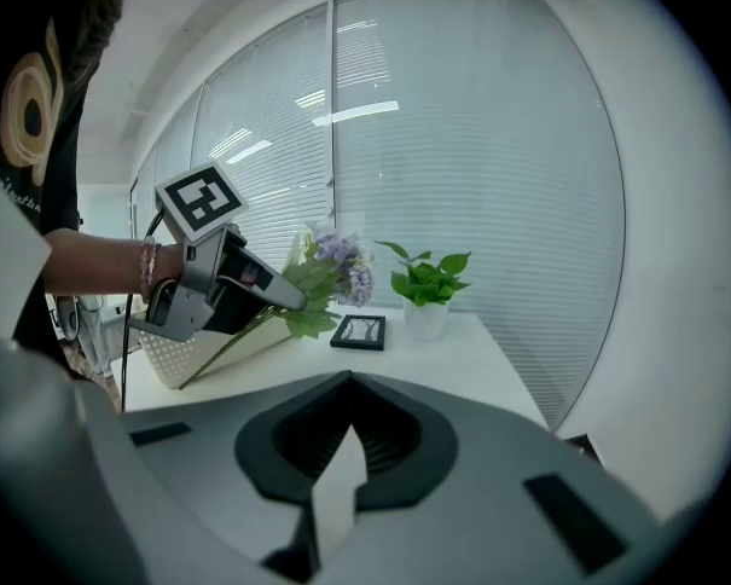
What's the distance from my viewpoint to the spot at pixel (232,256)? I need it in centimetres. 14.8 centimetres or so.
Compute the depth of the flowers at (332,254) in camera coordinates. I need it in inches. Roughly 8.4 inches from the viewpoint.
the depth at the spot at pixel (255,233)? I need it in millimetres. Roughly 710 millimetres from the viewpoint.
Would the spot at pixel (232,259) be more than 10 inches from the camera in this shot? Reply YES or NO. NO
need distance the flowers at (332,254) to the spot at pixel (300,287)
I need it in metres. About 0.056 metres.
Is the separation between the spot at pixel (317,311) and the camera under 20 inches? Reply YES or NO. YES
